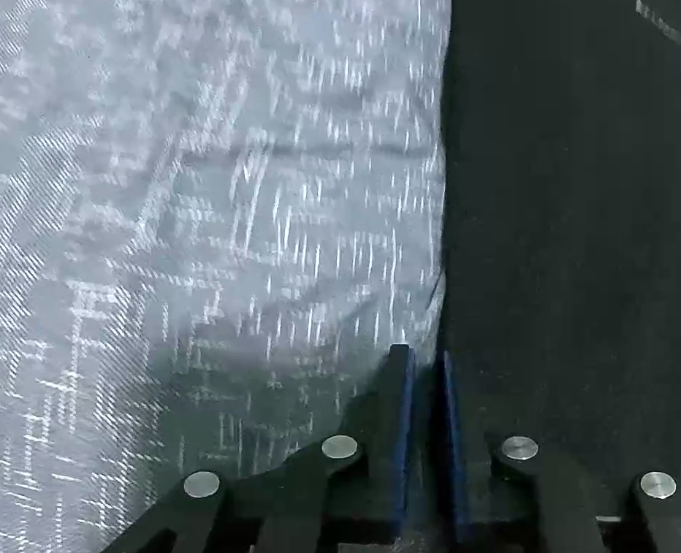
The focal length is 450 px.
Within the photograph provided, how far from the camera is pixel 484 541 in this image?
0.07 meters

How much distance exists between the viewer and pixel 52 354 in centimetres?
11.6

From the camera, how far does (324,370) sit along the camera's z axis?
130 mm

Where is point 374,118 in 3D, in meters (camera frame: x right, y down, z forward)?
(0.012, -0.063, 0.172)

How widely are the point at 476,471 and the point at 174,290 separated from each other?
10.0 centimetres

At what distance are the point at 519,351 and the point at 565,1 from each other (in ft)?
0.76

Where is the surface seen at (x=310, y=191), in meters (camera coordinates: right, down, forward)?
(-0.011, -0.030, 0.158)

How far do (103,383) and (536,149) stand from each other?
0.600ft

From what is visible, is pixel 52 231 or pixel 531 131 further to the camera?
pixel 531 131

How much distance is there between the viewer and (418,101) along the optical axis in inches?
7.10

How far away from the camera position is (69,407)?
0.11m

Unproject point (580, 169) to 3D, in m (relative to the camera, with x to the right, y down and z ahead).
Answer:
(0.105, -0.047, 0.176)

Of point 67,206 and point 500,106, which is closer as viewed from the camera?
point 67,206

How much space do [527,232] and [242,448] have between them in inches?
4.71

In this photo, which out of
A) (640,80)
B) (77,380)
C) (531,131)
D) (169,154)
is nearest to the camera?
(77,380)

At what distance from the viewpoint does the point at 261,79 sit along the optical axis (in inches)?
6.53

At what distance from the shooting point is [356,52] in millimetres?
180

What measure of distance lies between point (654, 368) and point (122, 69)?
0.809ft

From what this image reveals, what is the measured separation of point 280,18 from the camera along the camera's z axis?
0.18 metres

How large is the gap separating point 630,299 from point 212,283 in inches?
6.26

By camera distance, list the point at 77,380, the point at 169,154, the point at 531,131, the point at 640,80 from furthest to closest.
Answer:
the point at 640,80
the point at 531,131
the point at 169,154
the point at 77,380

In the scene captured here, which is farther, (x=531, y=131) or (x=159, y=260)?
(x=531, y=131)

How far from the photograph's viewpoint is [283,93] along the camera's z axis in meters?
0.17
